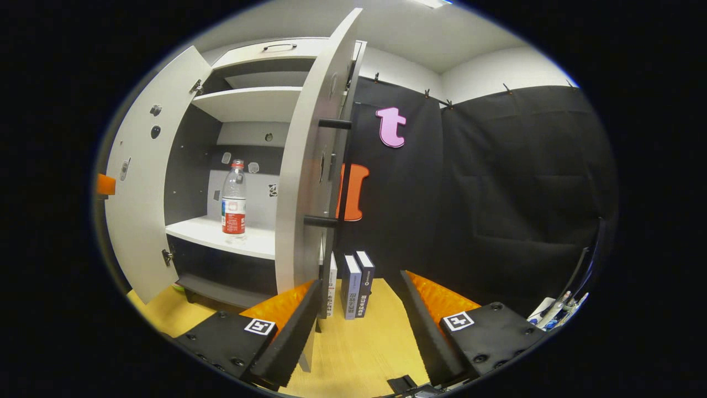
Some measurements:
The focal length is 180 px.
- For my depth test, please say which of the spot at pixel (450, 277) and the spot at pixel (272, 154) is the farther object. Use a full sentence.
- From the camera's viewpoint, the farther of the spot at pixel (450, 277) and the spot at pixel (272, 154) is the spot at pixel (450, 277).
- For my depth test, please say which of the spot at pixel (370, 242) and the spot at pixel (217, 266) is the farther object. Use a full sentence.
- From the camera's viewpoint, the farther of the spot at pixel (370, 242) and the spot at pixel (217, 266) is the spot at pixel (370, 242).
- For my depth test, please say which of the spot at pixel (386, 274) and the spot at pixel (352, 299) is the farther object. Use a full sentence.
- From the camera's viewpoint, the farther of the spot at pixel (386, 274) and the spot at pixel (352, 299) is the spot at pixel (386, 274).
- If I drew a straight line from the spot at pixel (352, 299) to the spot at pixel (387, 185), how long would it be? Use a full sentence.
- The estimated distance from the spot at pixel (387, 185) to the spot at pixel (352, 299) is 25.0 inches.
